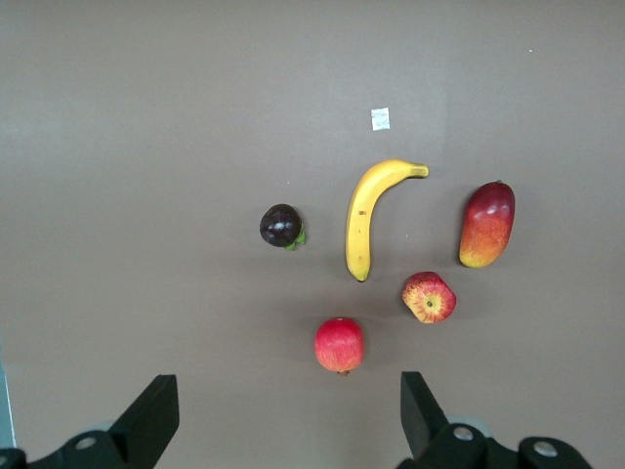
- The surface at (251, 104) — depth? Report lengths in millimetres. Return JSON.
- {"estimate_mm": 561}
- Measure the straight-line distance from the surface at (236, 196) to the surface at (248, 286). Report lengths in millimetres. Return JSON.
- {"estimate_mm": 145}
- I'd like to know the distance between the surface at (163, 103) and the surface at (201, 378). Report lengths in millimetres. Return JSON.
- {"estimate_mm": 457}
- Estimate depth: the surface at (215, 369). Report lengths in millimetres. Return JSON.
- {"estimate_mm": 645}
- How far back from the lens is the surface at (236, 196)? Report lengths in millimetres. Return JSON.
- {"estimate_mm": 588}
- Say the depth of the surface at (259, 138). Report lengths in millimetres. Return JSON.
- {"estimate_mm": 568}
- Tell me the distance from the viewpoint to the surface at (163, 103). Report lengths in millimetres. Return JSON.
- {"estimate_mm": 576}
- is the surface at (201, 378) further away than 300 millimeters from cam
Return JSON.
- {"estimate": true}
